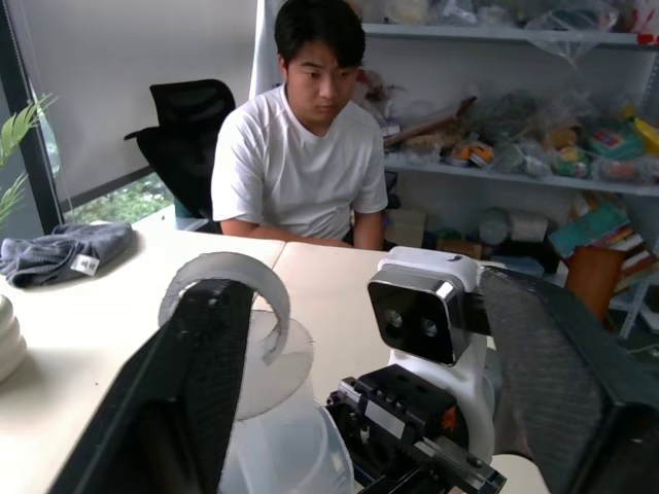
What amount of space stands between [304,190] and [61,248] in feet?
1.858

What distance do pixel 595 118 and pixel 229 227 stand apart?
1407 mm

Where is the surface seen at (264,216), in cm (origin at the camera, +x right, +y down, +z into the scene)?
(-17.3, -8.4, 105.0)

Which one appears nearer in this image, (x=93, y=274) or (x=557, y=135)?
(x=93, y=274)

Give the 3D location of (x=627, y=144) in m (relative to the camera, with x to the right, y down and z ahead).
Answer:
(1.021, -0.361, 1.380)

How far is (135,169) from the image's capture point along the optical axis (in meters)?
1.299

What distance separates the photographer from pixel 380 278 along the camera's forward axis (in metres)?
0.187

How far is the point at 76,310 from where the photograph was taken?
524 mm

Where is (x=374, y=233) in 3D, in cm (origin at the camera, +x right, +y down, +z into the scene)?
(12.7, -4.7, 120.0)

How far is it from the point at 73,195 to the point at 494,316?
1265 mm

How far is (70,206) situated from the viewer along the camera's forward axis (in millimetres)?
1094

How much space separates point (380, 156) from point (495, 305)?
1056 millimetres

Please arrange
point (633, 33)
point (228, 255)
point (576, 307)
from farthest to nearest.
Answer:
point (633, 33)
point (228, 255)
point (576, 307)

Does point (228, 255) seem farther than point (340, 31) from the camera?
No

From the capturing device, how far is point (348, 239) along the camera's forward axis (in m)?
1.237

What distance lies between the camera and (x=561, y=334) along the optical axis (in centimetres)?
6.9

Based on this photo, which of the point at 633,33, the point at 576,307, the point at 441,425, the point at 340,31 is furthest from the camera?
the point at 633,33

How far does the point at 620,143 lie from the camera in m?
1.388

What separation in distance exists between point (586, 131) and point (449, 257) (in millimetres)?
1650

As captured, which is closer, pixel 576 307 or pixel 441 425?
pixel 576 307

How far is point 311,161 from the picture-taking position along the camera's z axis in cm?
100.8

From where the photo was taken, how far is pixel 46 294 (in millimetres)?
553

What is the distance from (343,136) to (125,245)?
58.2 cm
